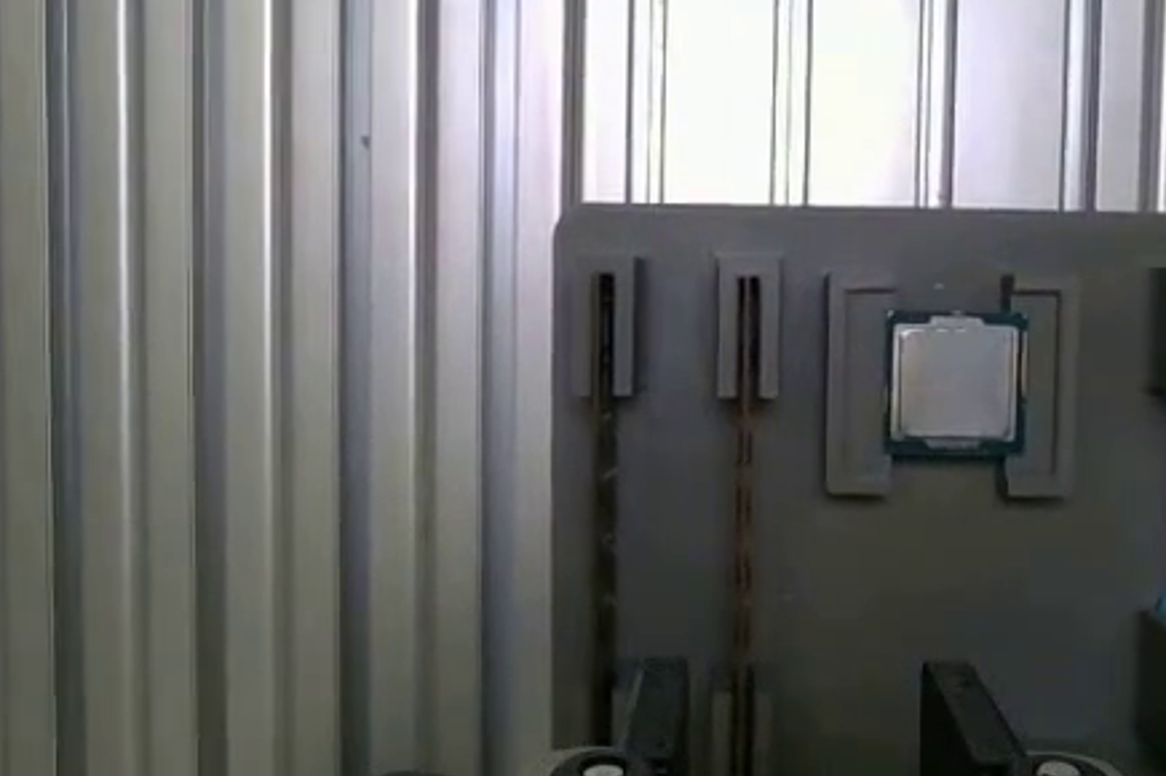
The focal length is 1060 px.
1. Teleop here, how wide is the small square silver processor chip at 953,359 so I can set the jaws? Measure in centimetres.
3.4 cm.
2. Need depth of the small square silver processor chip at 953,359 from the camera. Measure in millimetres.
269 mm.
